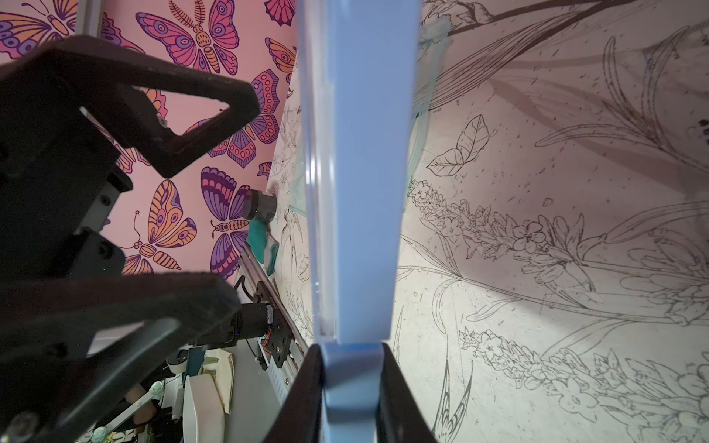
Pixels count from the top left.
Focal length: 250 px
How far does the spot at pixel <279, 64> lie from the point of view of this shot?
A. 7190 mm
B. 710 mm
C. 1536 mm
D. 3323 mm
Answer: B.
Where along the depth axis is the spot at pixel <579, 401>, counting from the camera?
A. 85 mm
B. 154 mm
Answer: B.
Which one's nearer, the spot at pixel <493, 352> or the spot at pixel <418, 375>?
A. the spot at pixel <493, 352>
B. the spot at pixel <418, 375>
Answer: A.
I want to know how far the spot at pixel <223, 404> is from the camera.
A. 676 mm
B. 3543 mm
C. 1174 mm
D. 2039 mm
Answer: A.
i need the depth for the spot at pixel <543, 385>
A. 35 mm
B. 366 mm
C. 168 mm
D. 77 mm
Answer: C.
